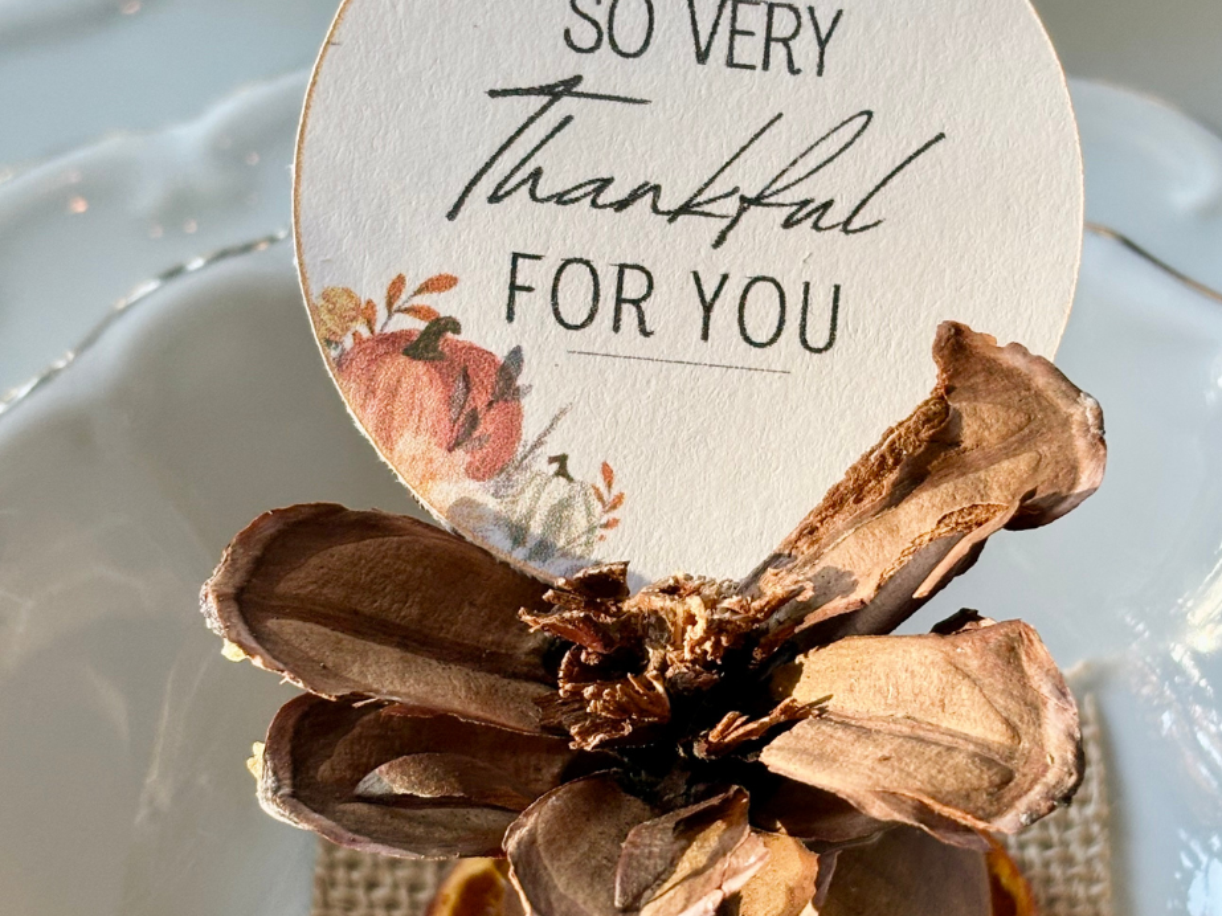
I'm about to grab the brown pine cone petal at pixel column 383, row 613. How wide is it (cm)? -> Approximately 1.3 centimeters.
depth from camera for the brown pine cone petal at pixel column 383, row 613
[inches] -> Roughly 6.3 inches.
